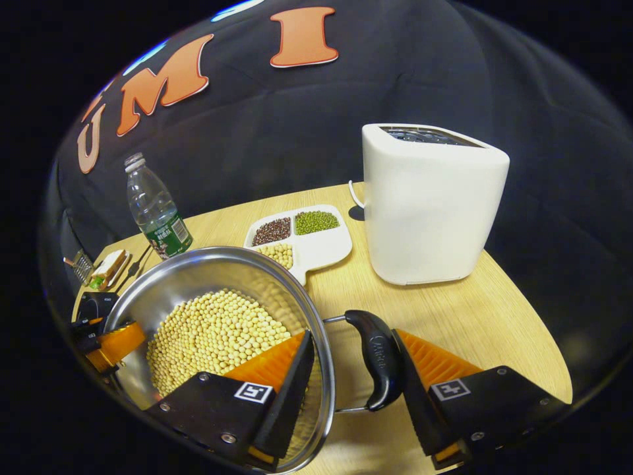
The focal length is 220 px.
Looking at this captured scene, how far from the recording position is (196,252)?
206 millimetres

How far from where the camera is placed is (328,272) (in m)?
0.24

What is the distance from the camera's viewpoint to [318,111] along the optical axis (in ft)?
1.30

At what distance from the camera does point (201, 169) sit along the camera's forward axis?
449 mm

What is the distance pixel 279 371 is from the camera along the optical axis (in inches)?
3.42

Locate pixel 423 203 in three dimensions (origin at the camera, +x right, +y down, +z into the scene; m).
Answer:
(0.076, -0.028, 0.135)

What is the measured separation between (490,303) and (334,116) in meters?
0.49

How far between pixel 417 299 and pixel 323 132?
43.4 cm

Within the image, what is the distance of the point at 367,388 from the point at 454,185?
18.7 centimetres

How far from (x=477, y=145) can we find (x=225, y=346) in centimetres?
31.1

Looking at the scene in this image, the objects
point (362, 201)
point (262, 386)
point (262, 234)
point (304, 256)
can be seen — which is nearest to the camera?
point (262, 386)

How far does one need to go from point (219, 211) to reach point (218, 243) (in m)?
0.16

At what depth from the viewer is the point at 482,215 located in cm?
12.7

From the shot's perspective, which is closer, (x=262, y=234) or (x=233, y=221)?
(x=262, y=234)

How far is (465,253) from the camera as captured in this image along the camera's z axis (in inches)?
5.99

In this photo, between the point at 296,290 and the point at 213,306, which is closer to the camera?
the point at 296,290

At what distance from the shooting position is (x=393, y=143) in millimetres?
126

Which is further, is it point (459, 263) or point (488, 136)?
point (488, 136)

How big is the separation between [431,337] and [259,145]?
0.51 metres

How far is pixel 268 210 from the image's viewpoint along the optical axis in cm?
40.9

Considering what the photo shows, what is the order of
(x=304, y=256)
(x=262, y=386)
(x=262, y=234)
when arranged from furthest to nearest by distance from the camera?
(x=262, y=234), (x=304, y=256), (x=262, y=386)

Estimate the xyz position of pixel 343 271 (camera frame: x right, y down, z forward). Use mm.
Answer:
(30, 44, 238)

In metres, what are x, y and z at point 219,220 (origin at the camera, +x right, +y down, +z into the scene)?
(-0.210, -0.043, 0.421)
